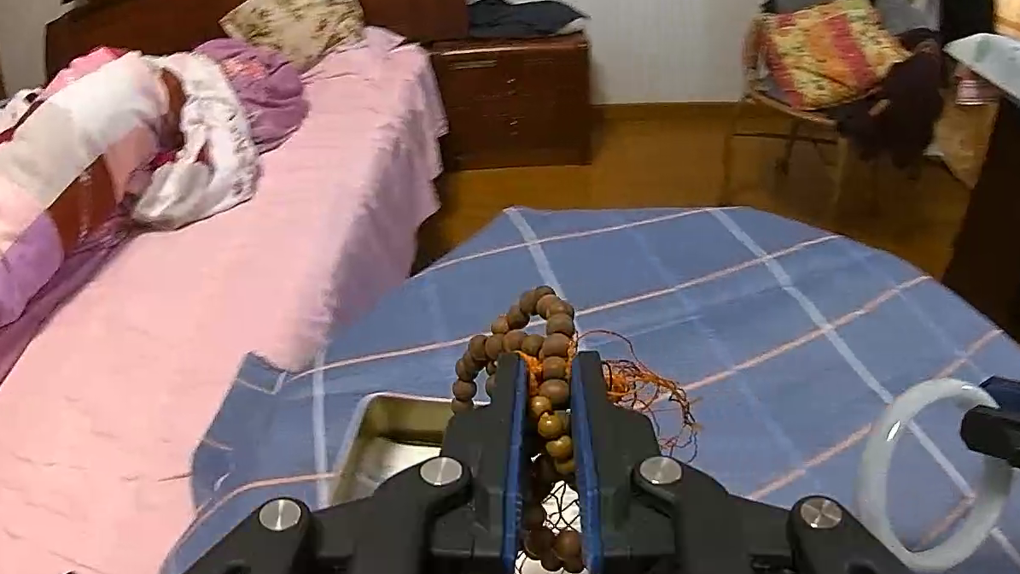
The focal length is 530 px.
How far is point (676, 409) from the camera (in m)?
0.314
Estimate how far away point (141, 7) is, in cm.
151.8
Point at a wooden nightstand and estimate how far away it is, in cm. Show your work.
Pixel: (516, 100)
Edges: (508, 40), (515, 165)
Apparent size = sqrt((515 - 508)^2 + (165 - 40)^2) = 125 px
Physical size ≈ 44.3 cm
Depth = focal length * physical size / apparent size = 530 * 44.3 / 125 = 187.8 cm
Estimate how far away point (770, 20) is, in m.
1.444
